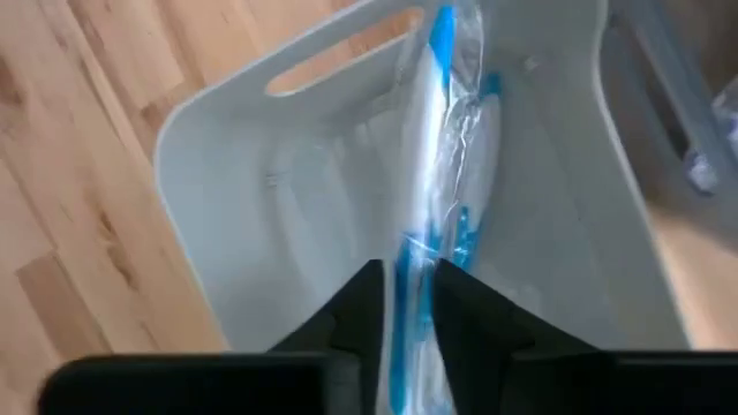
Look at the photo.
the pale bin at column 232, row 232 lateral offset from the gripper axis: 66 mm to the left
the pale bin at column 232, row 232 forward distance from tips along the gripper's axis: 34 mm
